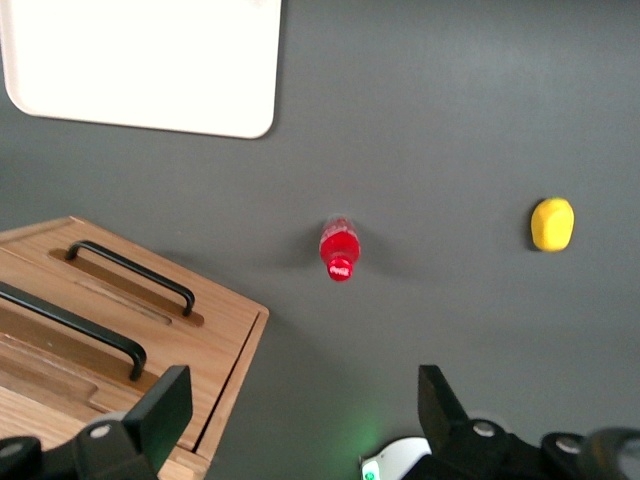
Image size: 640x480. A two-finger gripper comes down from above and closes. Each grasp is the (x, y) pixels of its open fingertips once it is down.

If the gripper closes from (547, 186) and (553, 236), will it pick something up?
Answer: No

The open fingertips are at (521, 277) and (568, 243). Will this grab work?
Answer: No

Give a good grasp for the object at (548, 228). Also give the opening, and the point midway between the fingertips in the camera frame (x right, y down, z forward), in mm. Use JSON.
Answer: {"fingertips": [[519, 221], [575, 225]], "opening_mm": 87, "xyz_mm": [339, -26, 582]}

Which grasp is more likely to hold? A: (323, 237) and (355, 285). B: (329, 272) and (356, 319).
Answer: A

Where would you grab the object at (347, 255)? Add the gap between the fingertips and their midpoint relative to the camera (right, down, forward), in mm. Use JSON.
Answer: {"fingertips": [[314, 257], [366, 259]], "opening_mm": 59, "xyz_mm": [18, 20, 439]}

